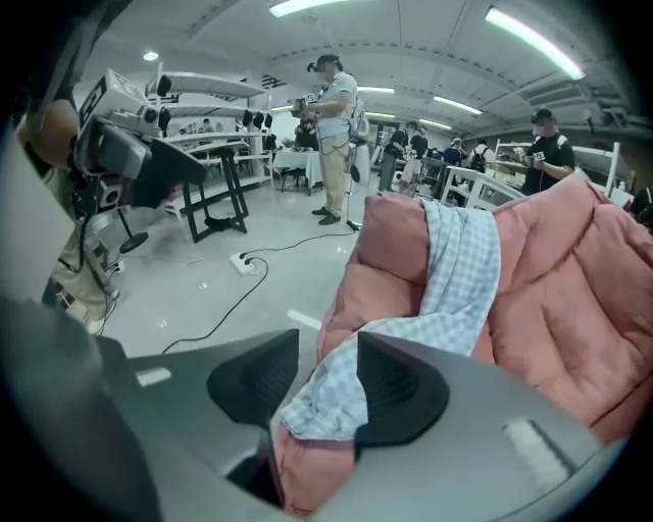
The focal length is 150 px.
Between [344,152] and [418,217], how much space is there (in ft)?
4.108

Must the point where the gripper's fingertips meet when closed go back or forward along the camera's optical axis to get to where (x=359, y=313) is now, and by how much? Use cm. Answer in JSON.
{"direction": "forward", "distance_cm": 15.5}

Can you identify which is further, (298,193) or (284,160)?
(298,193)

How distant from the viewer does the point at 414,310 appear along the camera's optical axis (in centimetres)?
27.3

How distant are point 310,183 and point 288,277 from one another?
177.8 cm

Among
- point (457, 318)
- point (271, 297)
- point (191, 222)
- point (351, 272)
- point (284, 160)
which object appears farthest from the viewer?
point (284, 160)

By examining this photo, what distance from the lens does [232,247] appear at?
44.60 inches

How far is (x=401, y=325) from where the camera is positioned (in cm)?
22.5

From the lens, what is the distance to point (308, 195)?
2371 mm

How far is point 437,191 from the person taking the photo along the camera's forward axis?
2841 millimetres

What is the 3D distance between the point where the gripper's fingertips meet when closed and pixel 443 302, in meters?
0.260

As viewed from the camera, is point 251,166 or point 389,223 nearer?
point 389,223

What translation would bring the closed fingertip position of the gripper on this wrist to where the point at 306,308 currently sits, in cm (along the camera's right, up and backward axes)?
(-11.0, -21.4, -64.9)

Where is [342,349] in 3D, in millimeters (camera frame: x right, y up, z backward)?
(19, -137, -205)

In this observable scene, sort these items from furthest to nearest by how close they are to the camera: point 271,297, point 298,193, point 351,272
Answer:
point 298,193 → point 271,297 → point 351,272

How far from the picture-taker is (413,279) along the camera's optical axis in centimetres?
29.7

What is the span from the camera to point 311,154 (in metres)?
2.012

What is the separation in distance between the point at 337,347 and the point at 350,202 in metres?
2.217

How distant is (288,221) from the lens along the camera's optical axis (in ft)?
5.057

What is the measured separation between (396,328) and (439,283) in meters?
0.120

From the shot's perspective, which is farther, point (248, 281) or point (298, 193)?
point (298, 193)

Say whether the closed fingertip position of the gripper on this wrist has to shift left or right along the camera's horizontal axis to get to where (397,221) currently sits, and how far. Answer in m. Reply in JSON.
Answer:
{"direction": "right", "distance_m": 0.141}

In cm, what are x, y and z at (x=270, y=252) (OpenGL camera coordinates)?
(-44.1, 2.9, -111.1)

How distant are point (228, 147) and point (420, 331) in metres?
1.349

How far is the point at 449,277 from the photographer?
0.244m

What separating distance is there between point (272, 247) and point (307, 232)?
1.157ft

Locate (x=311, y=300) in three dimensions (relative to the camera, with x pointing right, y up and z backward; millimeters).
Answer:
(-96, -236, -799)
